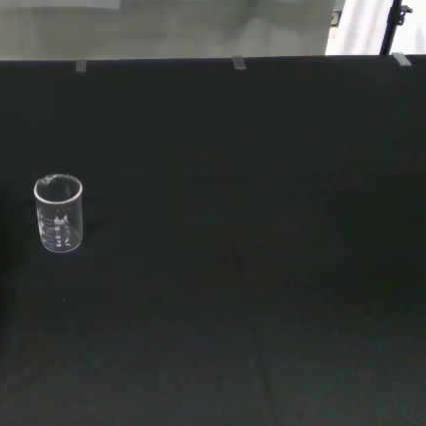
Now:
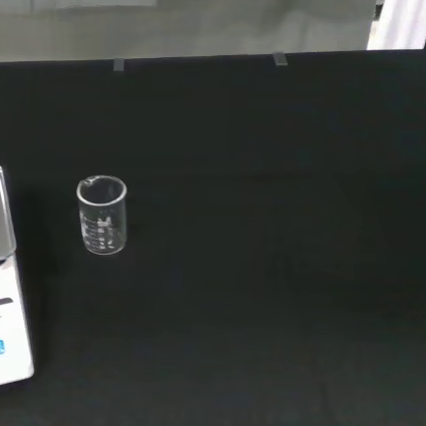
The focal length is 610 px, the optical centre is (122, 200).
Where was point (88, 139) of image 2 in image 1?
[49, 139]
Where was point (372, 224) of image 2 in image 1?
[320, 223]
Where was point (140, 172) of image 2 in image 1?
[99, 172]
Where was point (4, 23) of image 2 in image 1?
out of view
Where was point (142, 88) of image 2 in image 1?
[104, 90]
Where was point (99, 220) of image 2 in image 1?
[56, 218]
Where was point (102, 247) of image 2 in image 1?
[59, 244]
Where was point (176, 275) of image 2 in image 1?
[130, 272]
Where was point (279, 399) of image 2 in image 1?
[224, 391]
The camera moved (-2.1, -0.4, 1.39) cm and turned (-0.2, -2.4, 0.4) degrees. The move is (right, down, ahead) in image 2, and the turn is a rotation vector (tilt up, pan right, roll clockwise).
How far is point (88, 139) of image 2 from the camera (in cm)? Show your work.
Match in image 1: (49, 139)
Lens distortion: small
Corrected for the turn = (49, 139) rotated by (0.2, 2.4, -0.4) degrees = (74, 138)
Disparity in x = 74 - 88 = -14 px
Pixels from centre = 74 - 122 = -48 px
Depth = (focal length * move right - pixels from centre * move ahead) / disparity = (610 * (-2.1) - (-48) * 1.39) / (-14) = (-1281 - (-66.72)) / (-14) = -1214.28 / (-14) = 86.7 cm
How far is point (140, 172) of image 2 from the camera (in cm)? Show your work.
Match in image 1: (99, 172)
Lens distortion: small
Corrected for the turn = (99, 172) rotated by (0.2, 2.4, -0.4) degrees = (124, 170)
Disparity in x = 124 - 140 = -16 px
Pixels from centre = 124 - 122 = 2 px
Depth = (focal length * move right - pixels from centre * move ahead) / disparity = (610 * (-2.1) - 2 * 1.39) / (-16) = (-1281 - 2.78) / (-16) = -1283.78 / (-16) = 80.2 cm
